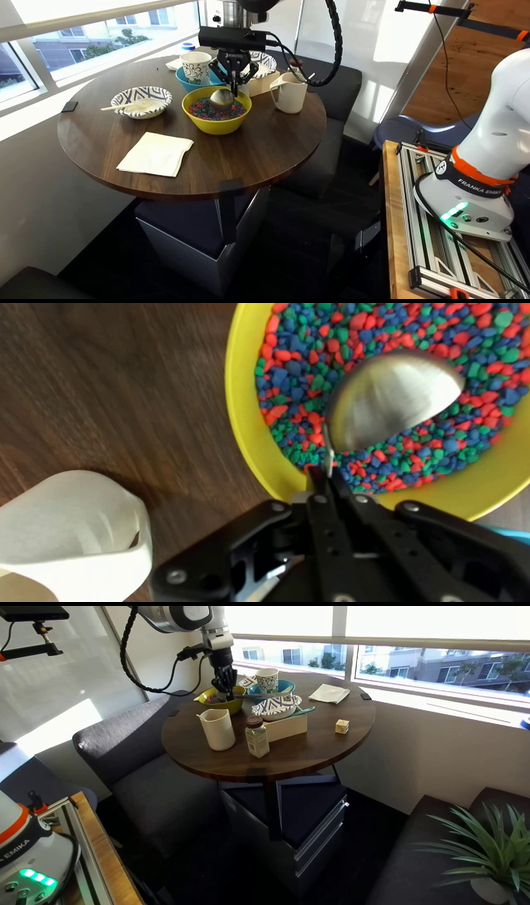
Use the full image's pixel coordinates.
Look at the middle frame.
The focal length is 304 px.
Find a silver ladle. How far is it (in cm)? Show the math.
Location: (391, 400)
Endpoints: (360, 363), (399, 433)
Span in pixels = √((399 − 360)² + (433 − 363)²) = 80 px
True span ≈ 3.5 cm
Depth = focal length × true span ÷ span in pixels = 304 × 3.5 ÷ 80 = 13.3 cm
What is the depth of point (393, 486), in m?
0.188
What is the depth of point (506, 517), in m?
0.245
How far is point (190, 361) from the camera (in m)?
0.205
